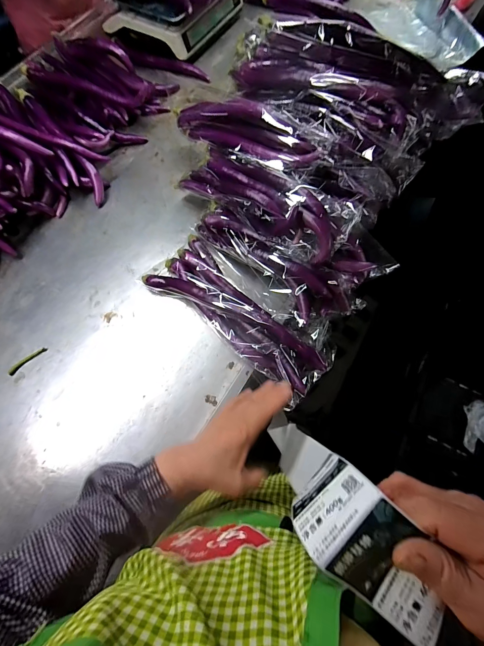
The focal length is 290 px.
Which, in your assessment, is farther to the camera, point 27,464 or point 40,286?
point 40,286

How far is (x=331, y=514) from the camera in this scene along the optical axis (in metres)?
0.201

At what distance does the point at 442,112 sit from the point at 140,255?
25.50 inches

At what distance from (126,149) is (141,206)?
0.698ft

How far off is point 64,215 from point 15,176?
0.120 meters

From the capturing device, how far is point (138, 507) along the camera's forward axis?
30.2 centimetres

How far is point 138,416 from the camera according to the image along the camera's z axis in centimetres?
54.2

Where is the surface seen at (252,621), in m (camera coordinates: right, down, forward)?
(0.007, 0.192, 0.189)

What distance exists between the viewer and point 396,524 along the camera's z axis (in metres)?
0.184

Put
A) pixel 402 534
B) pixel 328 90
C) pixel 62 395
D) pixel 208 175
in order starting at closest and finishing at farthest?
pixel 402 534
pixel 328 90
pixel 62 395
pixel 208 175

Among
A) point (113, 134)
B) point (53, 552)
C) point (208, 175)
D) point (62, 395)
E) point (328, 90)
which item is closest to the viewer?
point (53, 552)

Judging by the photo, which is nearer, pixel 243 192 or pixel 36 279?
pixel 243 192

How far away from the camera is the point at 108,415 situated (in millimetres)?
551

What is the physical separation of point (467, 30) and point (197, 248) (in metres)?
0.940

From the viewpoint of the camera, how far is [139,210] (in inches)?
28.01

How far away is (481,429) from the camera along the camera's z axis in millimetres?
717

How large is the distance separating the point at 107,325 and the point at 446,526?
59.6 centimetres

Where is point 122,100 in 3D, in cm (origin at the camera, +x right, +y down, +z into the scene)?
(-31.3, -58.1, 77.1)

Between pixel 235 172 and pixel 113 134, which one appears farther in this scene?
pixel 113 134

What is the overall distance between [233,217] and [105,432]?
490mm

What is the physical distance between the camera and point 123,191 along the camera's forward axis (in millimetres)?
738

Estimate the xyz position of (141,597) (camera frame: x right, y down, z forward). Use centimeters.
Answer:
(-7.1, 19.3, 20.8)

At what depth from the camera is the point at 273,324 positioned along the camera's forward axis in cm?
51.8
